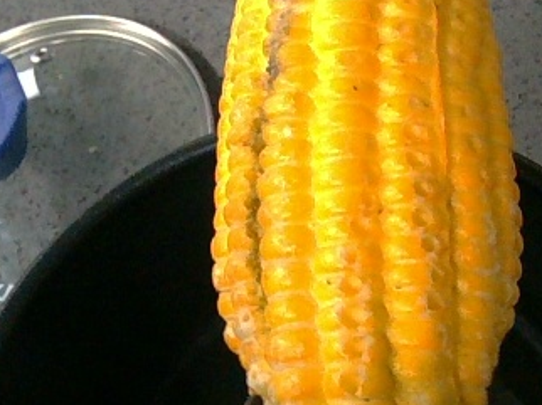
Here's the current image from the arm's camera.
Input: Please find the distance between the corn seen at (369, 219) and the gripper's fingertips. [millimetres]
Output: ~29 mm.
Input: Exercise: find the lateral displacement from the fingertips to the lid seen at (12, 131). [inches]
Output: Left: 4.5 in.
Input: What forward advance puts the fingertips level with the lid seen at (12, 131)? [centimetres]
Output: ~14.0 cm.
